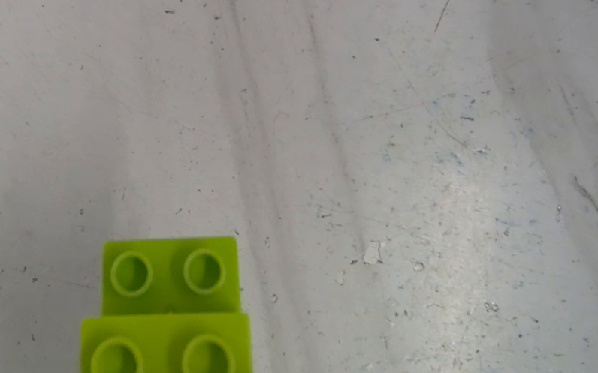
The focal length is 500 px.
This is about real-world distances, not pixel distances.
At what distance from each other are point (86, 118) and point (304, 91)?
0.281 feet

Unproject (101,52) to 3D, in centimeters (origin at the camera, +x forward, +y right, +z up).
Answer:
(18.3, -7.7, 4.9)

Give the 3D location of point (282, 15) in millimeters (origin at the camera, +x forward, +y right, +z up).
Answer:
(203, -7, 65)

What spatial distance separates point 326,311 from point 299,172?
4.7 cm

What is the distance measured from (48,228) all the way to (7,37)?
74 mm

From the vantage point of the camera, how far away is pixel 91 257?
6.99 inches

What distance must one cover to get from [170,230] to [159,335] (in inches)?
4.18

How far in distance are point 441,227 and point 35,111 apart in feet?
0.519

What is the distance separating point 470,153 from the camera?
0.217 metres

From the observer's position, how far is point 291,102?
201 mm

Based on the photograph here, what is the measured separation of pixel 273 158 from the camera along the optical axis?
19.8 centimetres

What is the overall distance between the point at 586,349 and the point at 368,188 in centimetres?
9.0

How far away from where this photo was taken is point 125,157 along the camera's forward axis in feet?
0.601

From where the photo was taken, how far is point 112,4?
186mm

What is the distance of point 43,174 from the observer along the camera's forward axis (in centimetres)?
17.5

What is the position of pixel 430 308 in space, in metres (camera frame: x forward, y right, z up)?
(0.208, 0.043, -0.040)

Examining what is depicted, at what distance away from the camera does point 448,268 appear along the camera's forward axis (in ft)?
0.691

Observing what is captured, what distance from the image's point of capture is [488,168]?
8.58 inches
